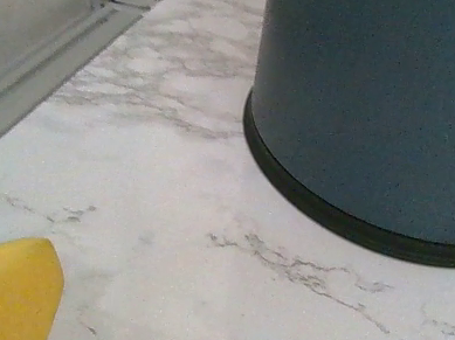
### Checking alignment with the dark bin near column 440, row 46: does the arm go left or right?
right

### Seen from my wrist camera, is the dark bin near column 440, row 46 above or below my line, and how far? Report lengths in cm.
1.0 up

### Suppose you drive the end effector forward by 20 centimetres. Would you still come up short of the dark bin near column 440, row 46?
No

